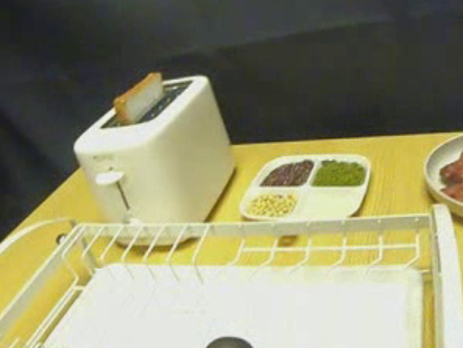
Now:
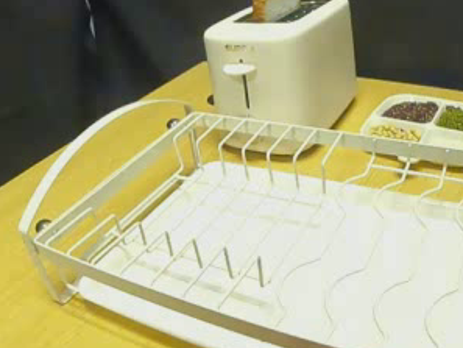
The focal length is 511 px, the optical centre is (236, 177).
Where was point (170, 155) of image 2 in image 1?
[63, 269]
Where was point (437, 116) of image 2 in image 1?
[313, 174]
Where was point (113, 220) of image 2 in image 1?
[20, 341]
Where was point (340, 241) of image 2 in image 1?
[228, 321]
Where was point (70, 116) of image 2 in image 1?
out of view
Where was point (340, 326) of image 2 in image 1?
out of view
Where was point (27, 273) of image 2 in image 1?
out of view
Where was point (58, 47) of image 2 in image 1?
out of view
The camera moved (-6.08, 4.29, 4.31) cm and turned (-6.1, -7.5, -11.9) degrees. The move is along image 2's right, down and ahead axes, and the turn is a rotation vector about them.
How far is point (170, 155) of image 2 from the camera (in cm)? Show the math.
Same point in image 1: (63, 269)
Lens distortion: too large to triangulate
Depth by eye ≈ 57.3 cm
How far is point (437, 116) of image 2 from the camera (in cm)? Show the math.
Same point in image 1: (313, 174)
Lens distortion: too large to triangulate
Depth by eye ≈ 61.4 cm
